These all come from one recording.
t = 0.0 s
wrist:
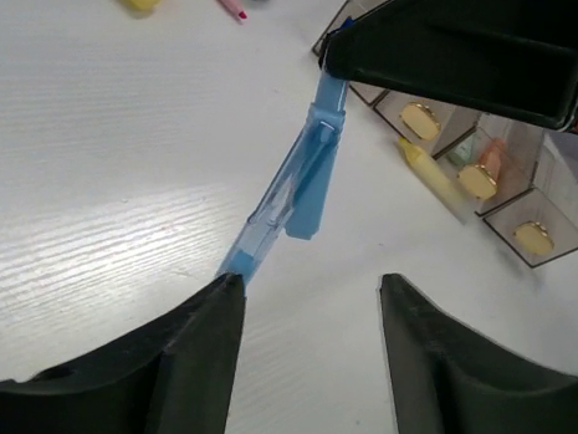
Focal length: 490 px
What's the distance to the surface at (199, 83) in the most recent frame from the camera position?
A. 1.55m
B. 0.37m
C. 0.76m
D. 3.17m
B
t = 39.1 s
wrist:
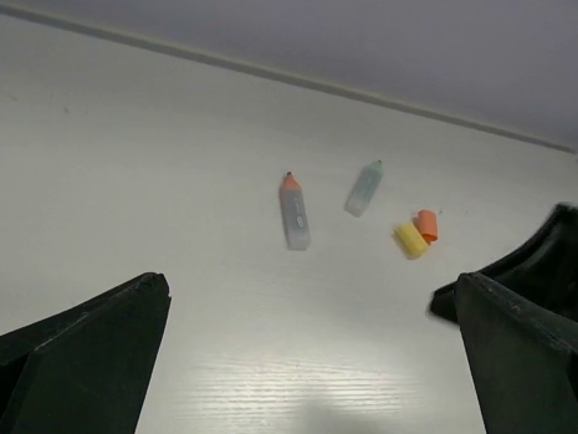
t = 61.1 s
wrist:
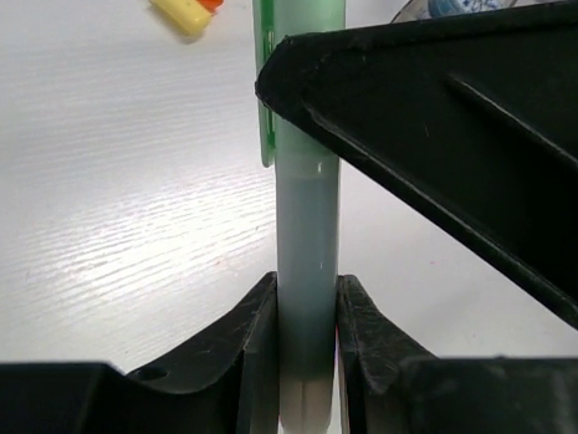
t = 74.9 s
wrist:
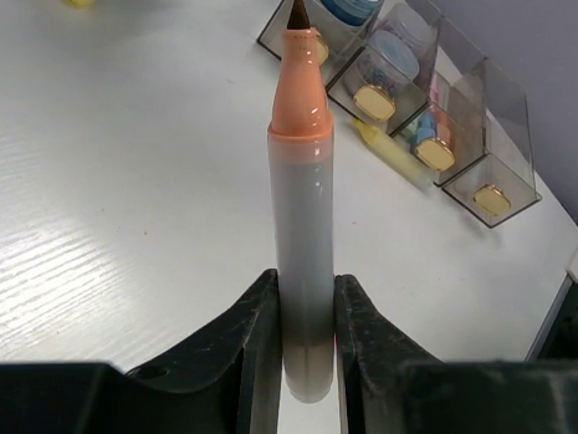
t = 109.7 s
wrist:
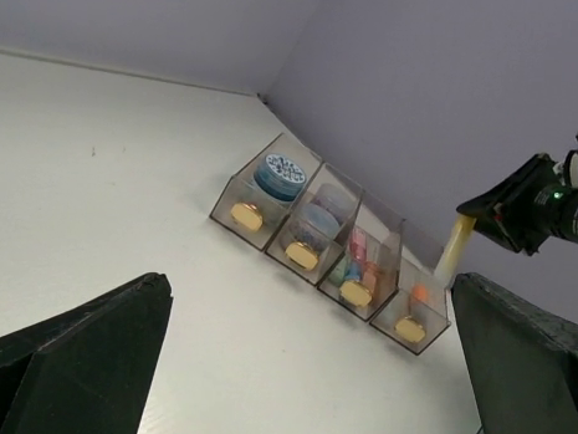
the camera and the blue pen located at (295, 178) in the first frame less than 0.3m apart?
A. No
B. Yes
B
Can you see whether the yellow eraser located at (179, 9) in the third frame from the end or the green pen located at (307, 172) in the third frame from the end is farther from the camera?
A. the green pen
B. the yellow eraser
B
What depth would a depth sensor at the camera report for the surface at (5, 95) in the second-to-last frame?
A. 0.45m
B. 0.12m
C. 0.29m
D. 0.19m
C
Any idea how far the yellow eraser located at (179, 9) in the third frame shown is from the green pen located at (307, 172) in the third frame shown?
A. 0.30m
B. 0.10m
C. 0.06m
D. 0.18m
A
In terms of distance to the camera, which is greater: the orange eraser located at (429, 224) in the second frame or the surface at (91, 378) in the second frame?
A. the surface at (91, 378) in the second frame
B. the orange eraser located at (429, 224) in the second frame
B
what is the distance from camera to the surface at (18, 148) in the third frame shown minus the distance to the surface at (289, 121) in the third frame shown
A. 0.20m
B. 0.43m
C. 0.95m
A
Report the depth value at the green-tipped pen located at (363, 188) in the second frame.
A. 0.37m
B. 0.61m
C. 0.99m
B
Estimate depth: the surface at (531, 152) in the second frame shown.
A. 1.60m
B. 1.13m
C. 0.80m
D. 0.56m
C
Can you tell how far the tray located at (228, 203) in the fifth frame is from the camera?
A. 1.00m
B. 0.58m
B
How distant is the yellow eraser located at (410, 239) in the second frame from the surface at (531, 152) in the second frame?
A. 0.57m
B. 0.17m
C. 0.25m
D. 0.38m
D
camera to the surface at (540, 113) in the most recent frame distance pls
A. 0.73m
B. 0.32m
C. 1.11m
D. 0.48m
A
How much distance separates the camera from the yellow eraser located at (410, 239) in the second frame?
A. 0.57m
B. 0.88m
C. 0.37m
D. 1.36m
A
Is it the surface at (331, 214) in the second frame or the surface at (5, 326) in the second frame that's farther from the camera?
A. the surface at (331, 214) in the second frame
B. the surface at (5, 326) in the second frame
A
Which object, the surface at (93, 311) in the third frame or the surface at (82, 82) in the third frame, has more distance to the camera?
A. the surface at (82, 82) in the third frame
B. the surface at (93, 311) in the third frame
A
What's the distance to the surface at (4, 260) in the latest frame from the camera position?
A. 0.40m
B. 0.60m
A
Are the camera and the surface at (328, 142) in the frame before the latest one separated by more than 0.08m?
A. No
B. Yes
B
